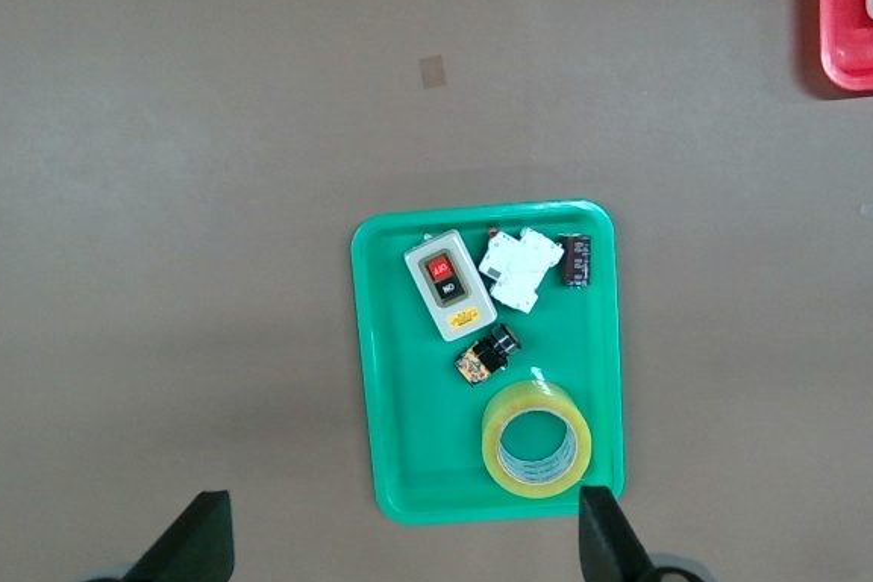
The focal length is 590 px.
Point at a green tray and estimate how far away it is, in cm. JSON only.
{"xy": [432, 479], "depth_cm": 64.9}
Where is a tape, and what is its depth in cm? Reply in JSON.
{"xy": [547, 476], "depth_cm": 60.5}
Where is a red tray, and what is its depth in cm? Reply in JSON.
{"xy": [870, 55], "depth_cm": 57.5}
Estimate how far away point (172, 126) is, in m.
0.600
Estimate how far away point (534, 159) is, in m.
0.596
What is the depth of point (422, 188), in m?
0.603
